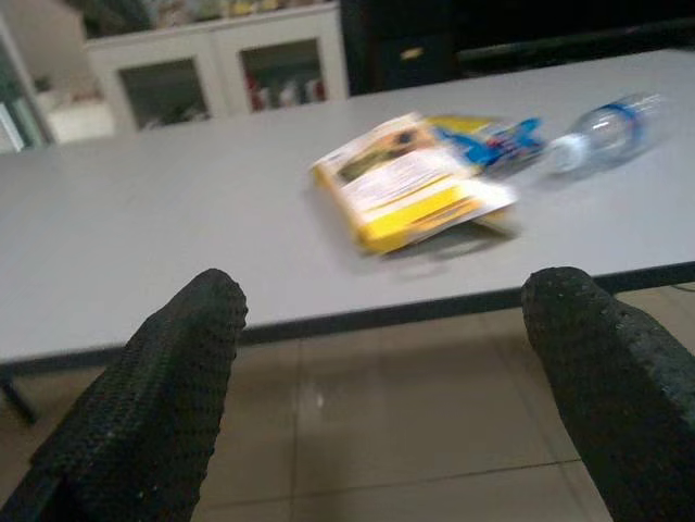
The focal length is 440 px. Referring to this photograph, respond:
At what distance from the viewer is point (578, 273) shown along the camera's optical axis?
0.294 feet

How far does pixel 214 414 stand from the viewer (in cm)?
8.0

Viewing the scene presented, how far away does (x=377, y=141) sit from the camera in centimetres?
40.6

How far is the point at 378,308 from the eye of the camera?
27.4 centimetres

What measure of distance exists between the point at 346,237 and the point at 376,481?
2.325 ft

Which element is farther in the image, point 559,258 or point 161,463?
point 559,258

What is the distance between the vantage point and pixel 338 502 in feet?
2.819

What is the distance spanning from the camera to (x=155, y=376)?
0.210ft

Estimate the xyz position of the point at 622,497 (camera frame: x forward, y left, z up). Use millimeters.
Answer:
(66, -42, -36)

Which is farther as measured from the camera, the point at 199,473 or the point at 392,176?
the point at 392,176

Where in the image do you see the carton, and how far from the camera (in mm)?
[418,179], 336 mm

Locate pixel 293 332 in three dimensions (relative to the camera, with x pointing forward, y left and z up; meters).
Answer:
(0.281, 0.035, -0.045)

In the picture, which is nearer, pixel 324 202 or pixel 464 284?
pixel 464 284

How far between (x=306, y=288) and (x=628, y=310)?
24.0 centimetres

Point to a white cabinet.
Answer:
[216,61]

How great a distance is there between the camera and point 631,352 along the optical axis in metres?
0.065

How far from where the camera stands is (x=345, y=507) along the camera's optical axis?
0.850 meters

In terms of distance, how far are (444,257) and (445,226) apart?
23 mm

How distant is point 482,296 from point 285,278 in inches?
5.33
